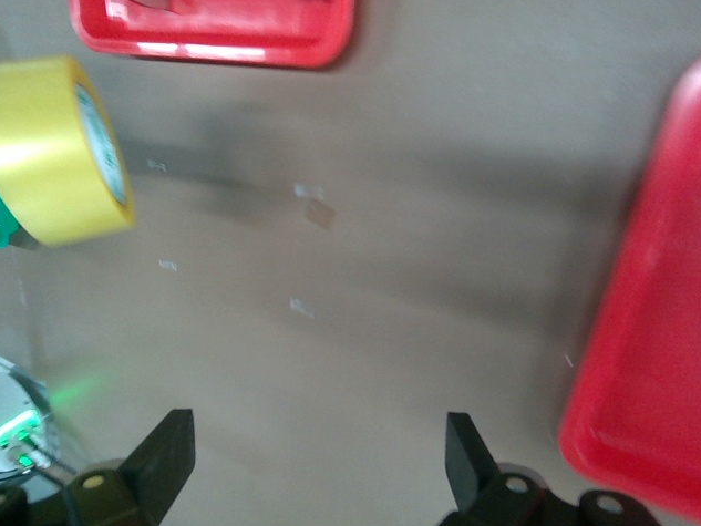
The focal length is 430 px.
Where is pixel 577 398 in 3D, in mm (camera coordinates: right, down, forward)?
(180, 107, 337)

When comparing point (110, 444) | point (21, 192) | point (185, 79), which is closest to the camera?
point (21, 192)

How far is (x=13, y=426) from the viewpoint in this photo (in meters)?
0.814

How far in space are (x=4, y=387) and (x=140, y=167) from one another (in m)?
0.647

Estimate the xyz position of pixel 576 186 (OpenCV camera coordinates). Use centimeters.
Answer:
(16.9, -5.7, 31.8)

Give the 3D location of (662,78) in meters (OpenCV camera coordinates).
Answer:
(0.203, -0.120, 0.276)

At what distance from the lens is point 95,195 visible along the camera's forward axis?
0.280 meters

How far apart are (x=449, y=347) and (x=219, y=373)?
323 millimetres

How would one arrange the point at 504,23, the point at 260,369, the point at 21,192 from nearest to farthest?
1. the point at 21,192
2. the point at 504,23
3. the point at 260,369

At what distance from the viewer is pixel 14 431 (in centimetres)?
82.0

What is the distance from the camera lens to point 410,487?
19.10 inches

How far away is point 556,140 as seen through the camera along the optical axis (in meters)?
0.314

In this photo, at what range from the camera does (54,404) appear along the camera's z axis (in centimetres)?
82.7

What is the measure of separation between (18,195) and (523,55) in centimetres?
35.1

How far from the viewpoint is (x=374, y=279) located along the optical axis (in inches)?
16.60

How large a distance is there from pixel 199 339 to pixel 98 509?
1.631ft

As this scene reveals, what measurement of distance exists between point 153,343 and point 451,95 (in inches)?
20.62

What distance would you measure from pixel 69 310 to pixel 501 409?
0.671m

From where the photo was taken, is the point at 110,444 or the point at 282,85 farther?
the point at 110,444

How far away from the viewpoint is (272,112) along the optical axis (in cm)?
41.5

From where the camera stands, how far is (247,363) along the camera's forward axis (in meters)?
0.541

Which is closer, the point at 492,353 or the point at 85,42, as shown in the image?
the point at 492,353

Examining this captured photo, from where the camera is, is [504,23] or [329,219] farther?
[329,219]
